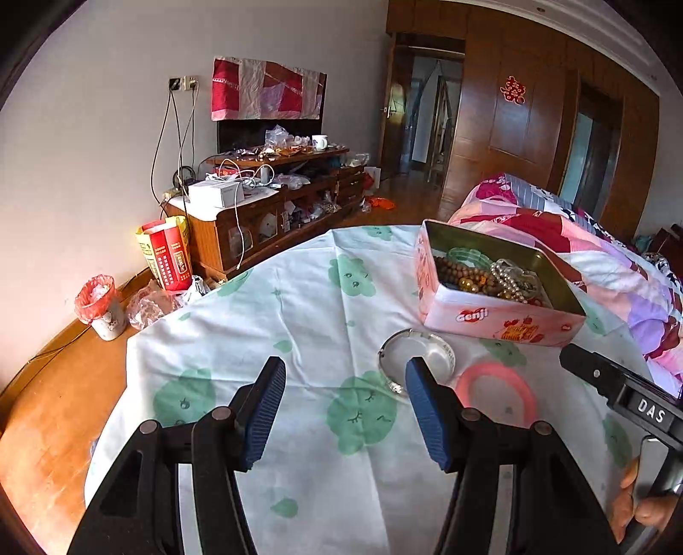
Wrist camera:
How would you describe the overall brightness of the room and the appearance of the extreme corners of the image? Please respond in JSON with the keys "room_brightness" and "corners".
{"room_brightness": "well lit", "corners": "darkened by a curved black border"}
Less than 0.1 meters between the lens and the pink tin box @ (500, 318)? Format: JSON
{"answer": false}
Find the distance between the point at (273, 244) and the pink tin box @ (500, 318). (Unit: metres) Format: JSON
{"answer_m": 1.25}
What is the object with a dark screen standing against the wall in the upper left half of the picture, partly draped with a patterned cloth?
It is a television.
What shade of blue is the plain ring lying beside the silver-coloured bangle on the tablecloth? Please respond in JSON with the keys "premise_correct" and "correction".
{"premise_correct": false, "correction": "The plain ring beside the silver-coloured bangle is pink, not blue."}
